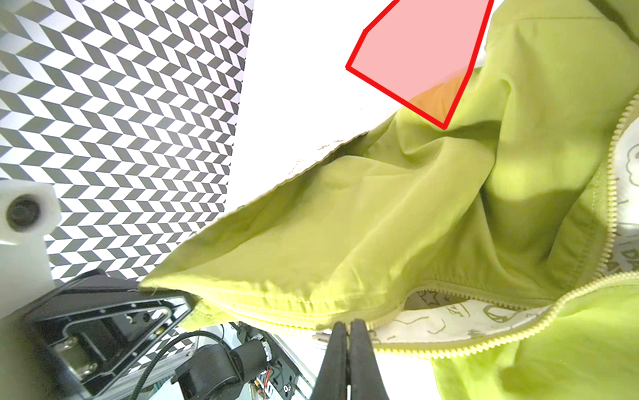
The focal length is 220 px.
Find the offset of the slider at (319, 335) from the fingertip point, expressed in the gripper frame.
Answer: 0.006 m left, 0.024 m down, 0.016 m forward
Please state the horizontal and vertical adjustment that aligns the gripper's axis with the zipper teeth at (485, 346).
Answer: 0.083 m right, 0.029 m down
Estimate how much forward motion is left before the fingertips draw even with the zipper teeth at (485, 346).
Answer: 0.013 m
